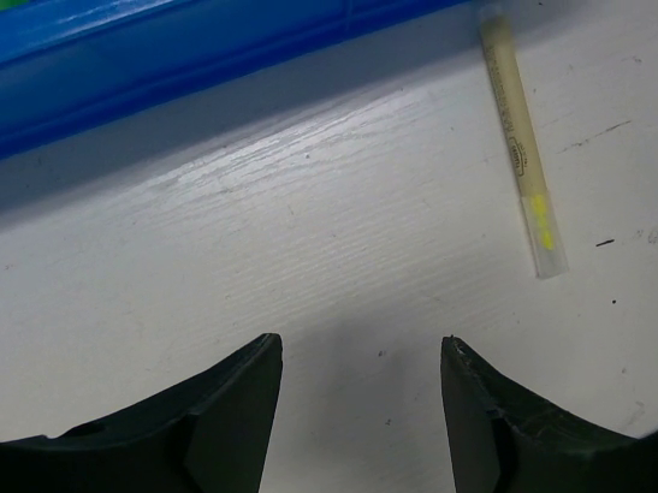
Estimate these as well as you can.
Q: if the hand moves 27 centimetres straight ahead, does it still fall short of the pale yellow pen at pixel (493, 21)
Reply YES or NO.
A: NO.
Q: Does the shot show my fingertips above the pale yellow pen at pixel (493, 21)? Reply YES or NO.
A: NO.
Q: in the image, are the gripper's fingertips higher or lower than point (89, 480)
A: Higher.
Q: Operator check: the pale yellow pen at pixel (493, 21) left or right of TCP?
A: Right.
